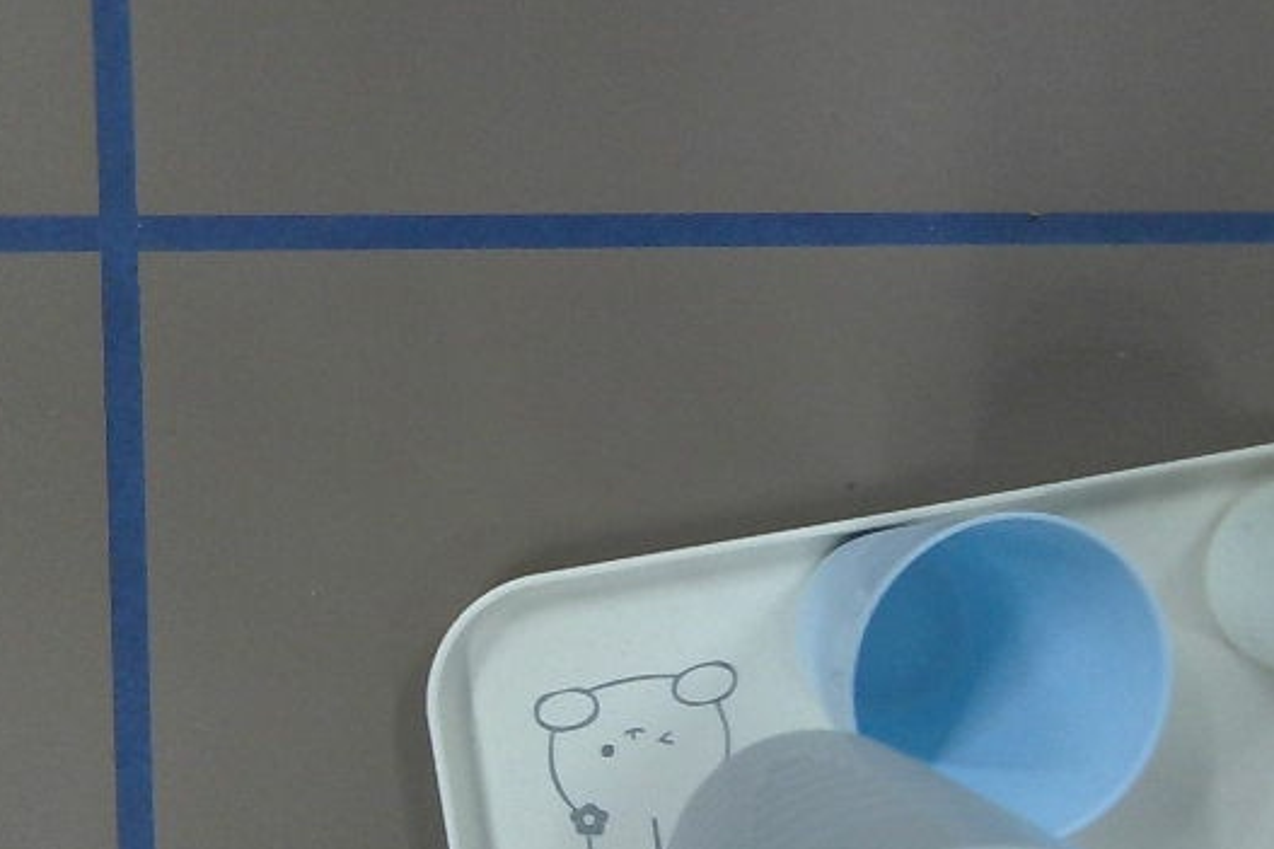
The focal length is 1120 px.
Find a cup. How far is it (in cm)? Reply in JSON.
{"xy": [992, 647], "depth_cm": 31.3}
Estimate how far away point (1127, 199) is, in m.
0.343
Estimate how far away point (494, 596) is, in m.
0.312
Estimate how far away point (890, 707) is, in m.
0.323
